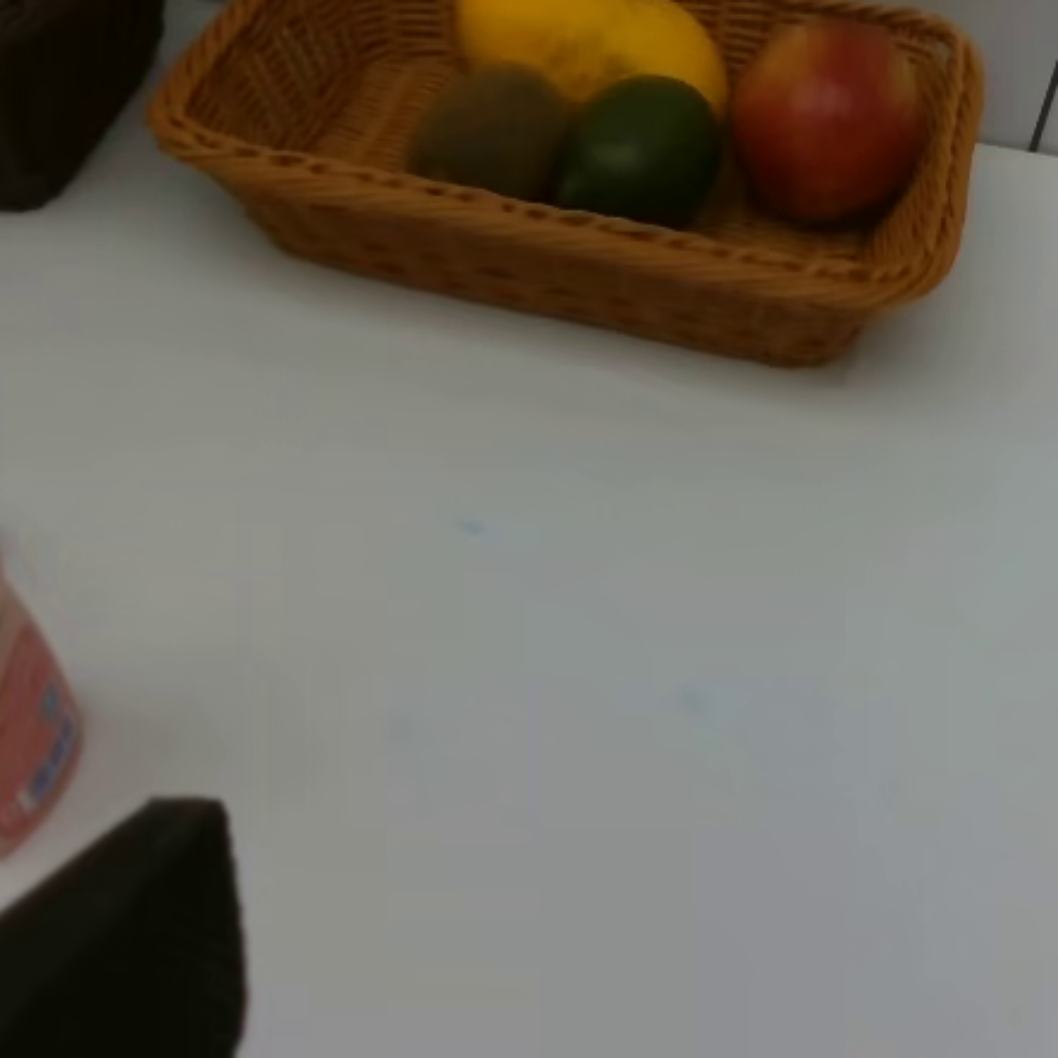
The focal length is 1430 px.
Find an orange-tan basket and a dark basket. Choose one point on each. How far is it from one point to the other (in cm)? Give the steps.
Orange-tan basket: at (648, 297), depth ≈ 53.5 cm
Dark basket: at (25, 34), depth ≈ 51.4 cm
Difference across the image ≈ 23.7 cm
Depth difference = 53.5 - 51.4 = 2.1 cm
Straight-line distance = sqrt(difference across the image^2 + depth difference^2) = sqrt(23.7^2 + 2.1^2) = 23.8 cm
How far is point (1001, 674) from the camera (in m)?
0.472
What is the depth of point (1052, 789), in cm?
44.4
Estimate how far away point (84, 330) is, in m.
0.538
